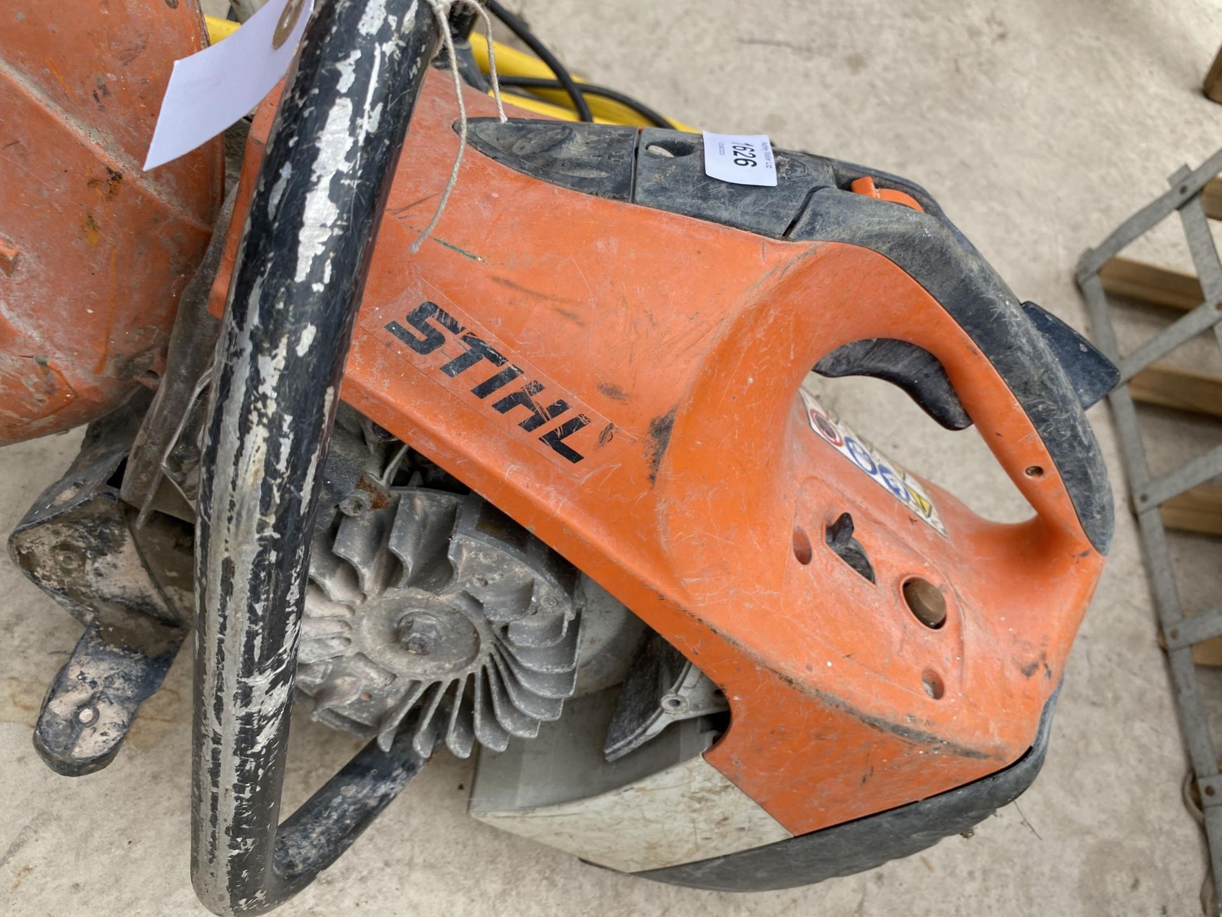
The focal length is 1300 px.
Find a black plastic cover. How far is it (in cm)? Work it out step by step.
Position in the image: (863, 835)
Edge pixels: (639, 875), (1042, 765)
Span in the image = sqrt((1042 - 639)**2 + (875 - 765)**2) = 418 px
Physical span ~ 17.7 cm
Depth = focal length * physical span / span in the image = 1300 * 17.7 / 418 = 55.0 cm
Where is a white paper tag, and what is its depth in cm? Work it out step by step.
Position in the image: (739, 158)
Edge pixels: (704, 148), (775, 168)
Span in the image = sqrt((775 - 704)**2 + (168 - 148)**2) = 74 px
Physical span ~ 2.6 cm
Depth = focal length * physical span / span in the image = 1300 * 2.6 / 74 = 45.7 cm
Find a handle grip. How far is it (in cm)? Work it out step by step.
Position in the image: (984, 329)
Edge pixels: (837, 190), (1112, 531)
Span in the image = sqrt((1112 - 837)**2 + (531 - 190)**2) = 438 px
Physical span ~ 17.3 cm
Depth = focal length * physical span / span in the image = 1300 * 17.3 / 438 = 51.3 cm
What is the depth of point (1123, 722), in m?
0.794
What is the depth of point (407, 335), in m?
0.411
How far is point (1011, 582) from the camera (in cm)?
60.2
